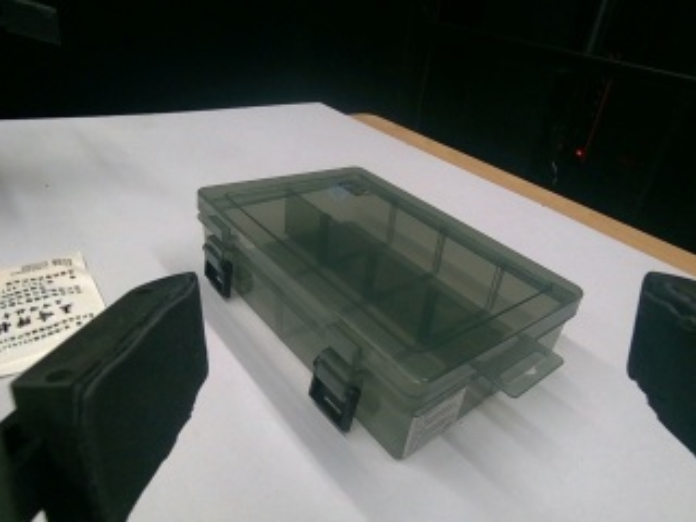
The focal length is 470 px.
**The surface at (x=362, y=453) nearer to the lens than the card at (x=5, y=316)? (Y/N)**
Y

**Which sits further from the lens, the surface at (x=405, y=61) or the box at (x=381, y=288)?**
surface at (x=405, y=61)

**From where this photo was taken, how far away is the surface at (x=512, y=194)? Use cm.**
48.4

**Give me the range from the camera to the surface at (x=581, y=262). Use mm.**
376

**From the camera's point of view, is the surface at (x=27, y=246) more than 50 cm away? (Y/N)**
N

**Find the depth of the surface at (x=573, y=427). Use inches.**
9.0

